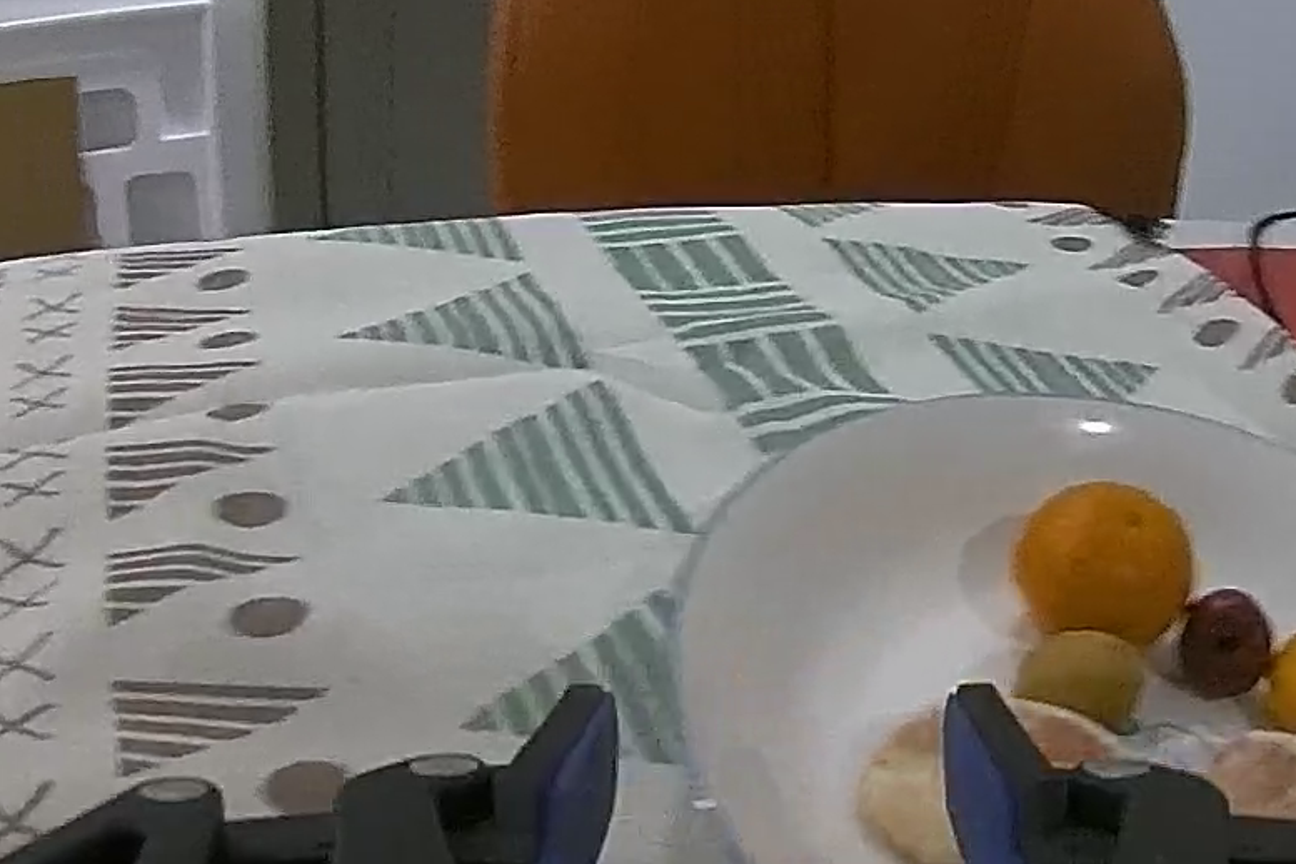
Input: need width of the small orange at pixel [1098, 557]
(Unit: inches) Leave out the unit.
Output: 1.7
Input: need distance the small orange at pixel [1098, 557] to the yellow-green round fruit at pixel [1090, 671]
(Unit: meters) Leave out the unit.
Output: 0.028
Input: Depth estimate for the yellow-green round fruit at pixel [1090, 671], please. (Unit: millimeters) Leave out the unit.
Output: 257
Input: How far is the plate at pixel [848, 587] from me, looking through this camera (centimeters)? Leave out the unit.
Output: 28.3
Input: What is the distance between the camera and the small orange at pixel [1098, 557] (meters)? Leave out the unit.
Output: 0.272
